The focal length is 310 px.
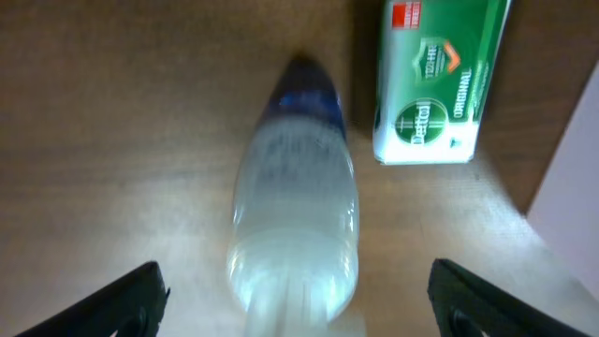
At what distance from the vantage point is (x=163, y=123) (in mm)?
210

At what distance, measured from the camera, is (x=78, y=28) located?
18.2cm

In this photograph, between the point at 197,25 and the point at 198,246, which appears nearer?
the point at 197,25

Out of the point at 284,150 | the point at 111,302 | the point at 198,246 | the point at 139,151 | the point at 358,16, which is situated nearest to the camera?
the point at 111,302

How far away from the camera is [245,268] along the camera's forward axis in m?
0.09

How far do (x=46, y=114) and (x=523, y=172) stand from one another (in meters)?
0.34

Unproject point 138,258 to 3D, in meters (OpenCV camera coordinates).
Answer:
(-0.152, 0.084, 0.282)

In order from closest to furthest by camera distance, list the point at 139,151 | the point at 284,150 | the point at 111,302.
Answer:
the point at 111,302 → the point at 284,150 → the point at 139,151

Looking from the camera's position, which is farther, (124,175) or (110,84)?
(124,175)

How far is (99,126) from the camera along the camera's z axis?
0.21 metres

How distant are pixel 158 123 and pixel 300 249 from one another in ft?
0.54

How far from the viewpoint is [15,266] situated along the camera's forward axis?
0.988ft

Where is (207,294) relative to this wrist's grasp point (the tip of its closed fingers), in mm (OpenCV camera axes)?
(-92, 91, 205)

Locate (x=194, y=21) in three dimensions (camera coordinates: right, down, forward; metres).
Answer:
(-0.062, -0.086, 0.175)

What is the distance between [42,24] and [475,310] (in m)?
0.26

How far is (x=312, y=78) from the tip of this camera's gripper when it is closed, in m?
0.13

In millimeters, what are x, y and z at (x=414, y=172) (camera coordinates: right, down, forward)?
(80, 3, 214)

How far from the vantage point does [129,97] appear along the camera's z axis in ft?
0.66

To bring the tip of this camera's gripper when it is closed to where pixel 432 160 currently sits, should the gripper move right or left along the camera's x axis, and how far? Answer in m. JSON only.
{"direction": "right", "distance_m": 0.078}

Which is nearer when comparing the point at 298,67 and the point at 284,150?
the point at 284,150

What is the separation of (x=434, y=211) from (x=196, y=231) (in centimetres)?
19.4

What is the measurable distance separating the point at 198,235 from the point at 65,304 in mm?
205

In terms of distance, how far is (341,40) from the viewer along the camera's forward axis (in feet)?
0.57

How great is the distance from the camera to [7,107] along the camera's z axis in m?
0.21

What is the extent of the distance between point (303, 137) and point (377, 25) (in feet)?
0.31

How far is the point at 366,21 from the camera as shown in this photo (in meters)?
0.17

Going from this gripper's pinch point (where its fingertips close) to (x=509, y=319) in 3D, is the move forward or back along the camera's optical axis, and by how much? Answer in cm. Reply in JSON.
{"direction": "back", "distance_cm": 3.4}
